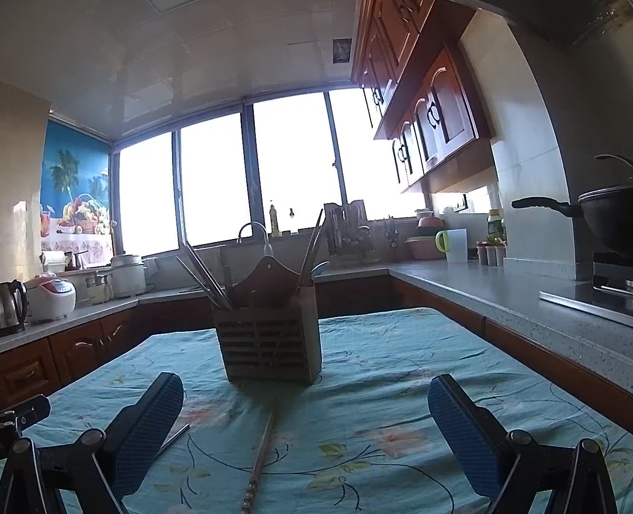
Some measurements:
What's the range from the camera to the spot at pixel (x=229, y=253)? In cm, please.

about 201cm

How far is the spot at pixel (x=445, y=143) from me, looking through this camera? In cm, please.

about 109cm

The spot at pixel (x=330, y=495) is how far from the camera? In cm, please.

about 17cm

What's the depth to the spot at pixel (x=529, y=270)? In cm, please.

about 72cm

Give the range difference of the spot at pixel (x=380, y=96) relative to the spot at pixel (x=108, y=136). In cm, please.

about -54cm

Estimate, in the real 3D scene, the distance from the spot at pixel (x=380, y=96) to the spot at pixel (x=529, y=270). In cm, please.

about 132cm

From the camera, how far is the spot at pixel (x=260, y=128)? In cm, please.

about 222cm

